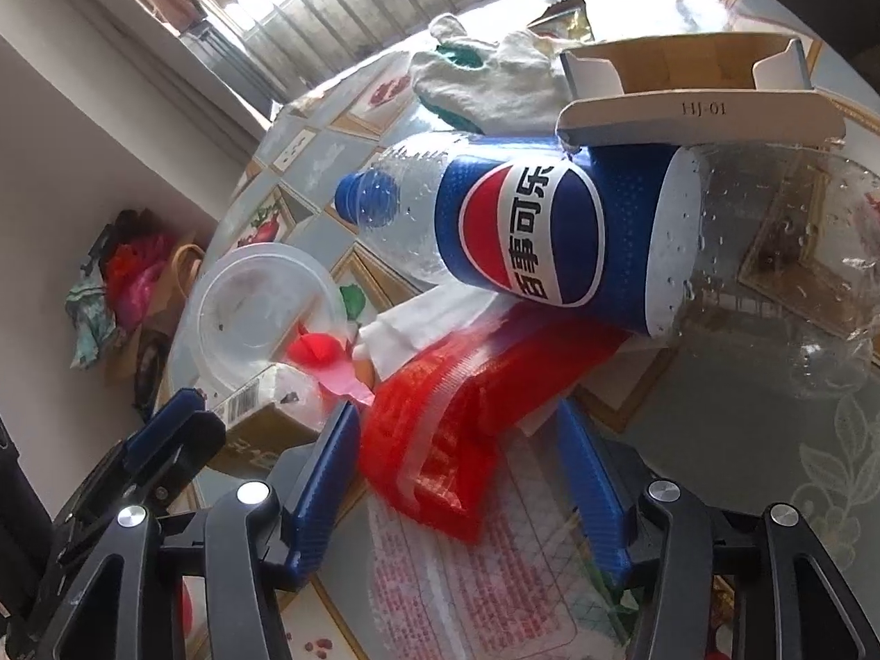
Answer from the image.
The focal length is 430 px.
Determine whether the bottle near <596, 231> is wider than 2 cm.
yes
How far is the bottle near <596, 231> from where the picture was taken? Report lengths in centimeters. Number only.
10.6
